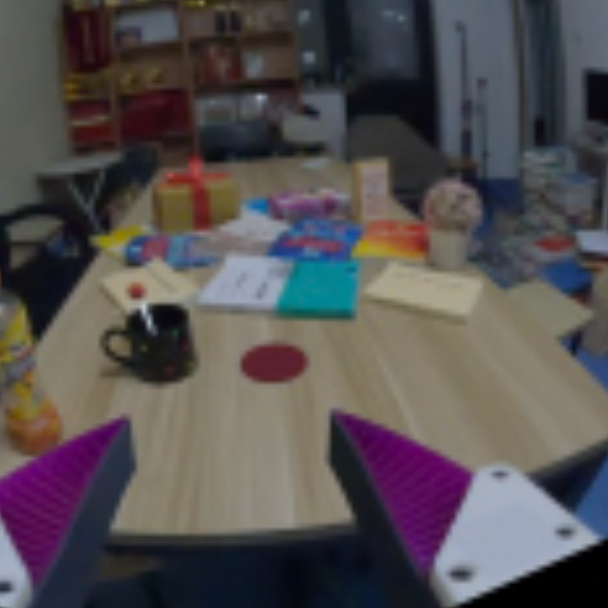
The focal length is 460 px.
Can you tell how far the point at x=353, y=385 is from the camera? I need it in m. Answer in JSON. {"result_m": 0.588}
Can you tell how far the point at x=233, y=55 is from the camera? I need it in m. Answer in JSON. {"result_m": 3.018}
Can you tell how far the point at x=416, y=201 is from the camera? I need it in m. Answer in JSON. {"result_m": 2.679}
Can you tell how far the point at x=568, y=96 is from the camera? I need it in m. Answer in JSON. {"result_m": 2.754}
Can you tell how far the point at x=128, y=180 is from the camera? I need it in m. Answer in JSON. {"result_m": 2.968}
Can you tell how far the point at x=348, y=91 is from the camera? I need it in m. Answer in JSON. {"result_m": 3.462}
